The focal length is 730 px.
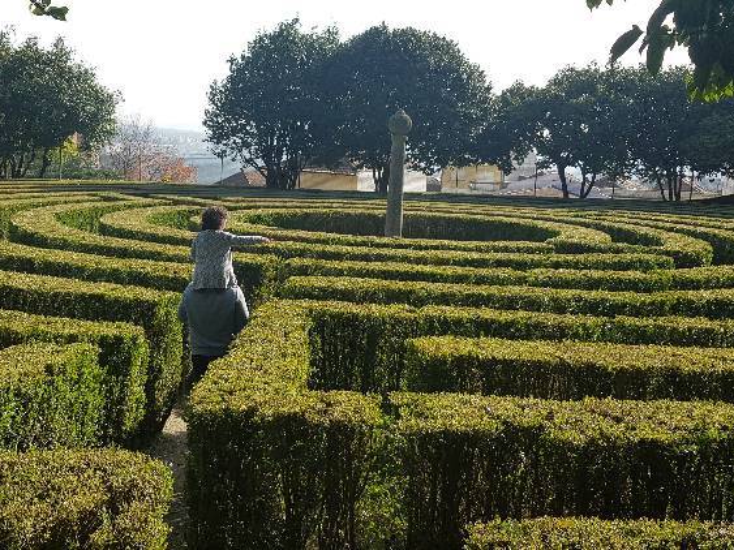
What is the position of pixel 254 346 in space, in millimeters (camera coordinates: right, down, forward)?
(-1127, 713, 7255)

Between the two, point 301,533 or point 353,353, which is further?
point 353,353

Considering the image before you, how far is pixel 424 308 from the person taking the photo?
9500 mm

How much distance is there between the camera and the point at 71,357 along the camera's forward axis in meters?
6.86

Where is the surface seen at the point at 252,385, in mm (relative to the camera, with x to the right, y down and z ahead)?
(-939, 900, 5907)

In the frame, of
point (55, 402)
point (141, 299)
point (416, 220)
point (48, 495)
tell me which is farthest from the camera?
point (416, 220)

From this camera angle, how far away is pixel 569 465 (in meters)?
5.32

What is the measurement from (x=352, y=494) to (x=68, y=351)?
3308 millimetres

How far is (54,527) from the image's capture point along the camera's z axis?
3965 millimetres

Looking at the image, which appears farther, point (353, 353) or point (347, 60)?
point (347, 60)

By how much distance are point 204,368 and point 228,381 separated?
10.0 feet

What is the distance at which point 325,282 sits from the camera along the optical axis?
10751 mm

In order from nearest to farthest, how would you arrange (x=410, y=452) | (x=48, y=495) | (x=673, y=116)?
(x=48, y=495)
(x=410, y=452)
(x=673, y=116)

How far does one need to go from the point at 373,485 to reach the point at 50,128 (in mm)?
41247

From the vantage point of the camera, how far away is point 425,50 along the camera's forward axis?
45299 mm

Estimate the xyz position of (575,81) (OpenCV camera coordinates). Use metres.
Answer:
(12.67, -11.84, 45.84)

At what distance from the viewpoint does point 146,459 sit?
481 centimetres

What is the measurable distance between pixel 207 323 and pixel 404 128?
39.9 feet

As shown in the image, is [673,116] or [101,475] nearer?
[101,475]

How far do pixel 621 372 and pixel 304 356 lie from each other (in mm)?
3107

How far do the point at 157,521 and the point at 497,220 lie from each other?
2009 cm

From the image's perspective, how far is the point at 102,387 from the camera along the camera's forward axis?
7.66 meters

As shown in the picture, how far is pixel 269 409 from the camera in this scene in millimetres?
5337
